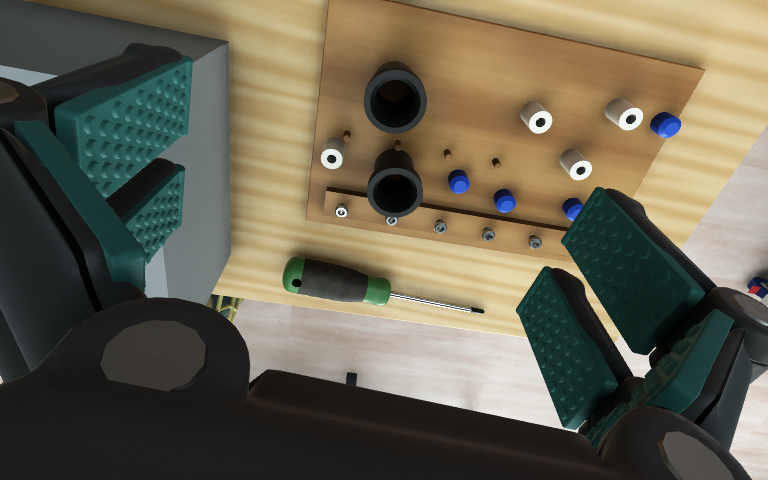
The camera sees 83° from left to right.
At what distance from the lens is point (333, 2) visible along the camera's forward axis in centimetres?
28.6

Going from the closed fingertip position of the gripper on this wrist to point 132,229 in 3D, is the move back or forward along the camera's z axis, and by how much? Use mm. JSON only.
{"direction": "back", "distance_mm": 29}

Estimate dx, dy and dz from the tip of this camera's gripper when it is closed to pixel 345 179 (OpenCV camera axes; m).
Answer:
(-0.031, -0.039, 0.229)

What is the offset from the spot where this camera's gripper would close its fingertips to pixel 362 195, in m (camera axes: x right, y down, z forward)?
(-0.017, -0.026, 0.231)

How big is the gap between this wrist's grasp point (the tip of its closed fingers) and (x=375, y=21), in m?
0.213

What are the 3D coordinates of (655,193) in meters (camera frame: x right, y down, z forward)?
(0.234, -0.040, 0.374)

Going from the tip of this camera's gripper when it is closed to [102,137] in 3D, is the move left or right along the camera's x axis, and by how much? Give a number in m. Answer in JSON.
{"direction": "left", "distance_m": 0.049}

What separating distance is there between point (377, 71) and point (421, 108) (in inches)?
1.90

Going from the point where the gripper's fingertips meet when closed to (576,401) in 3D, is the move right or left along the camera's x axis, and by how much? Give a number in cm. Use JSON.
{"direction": "right", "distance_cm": 5.0}

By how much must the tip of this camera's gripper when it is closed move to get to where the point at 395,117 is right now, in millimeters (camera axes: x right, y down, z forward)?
(8, -72, 162)

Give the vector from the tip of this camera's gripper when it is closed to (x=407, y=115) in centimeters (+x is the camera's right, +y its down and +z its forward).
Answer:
(1.6, -7.1, 15.6)

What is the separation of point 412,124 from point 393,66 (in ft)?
0.140

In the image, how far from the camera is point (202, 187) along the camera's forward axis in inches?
11.79

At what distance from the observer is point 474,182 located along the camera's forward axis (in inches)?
14.15

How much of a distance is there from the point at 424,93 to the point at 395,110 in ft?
0.120

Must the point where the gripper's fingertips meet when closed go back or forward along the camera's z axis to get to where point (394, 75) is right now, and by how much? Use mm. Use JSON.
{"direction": "forward", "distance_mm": 136}

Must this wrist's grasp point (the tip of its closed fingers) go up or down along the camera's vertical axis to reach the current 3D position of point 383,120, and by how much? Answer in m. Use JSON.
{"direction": "up", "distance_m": 0.068}

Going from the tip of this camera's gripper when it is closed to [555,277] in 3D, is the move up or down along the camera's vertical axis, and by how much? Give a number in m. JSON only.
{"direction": "down", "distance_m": 0.022}

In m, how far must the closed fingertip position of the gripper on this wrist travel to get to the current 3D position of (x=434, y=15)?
0.216

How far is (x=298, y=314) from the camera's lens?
157.2cm
